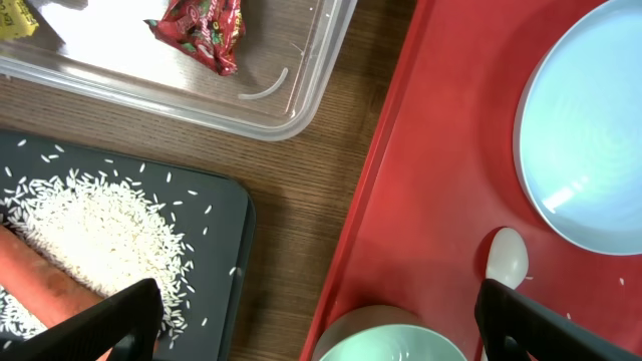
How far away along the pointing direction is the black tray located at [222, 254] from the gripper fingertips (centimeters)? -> 11.7 cm
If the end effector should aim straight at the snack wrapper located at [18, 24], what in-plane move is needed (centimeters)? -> left: 17.9 cm, then up: 7.1 cm
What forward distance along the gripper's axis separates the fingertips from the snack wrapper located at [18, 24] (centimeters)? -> 14.2 cm
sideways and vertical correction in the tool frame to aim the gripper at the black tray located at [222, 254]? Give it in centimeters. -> left: 7.1 cm, then down: 7.9 cm
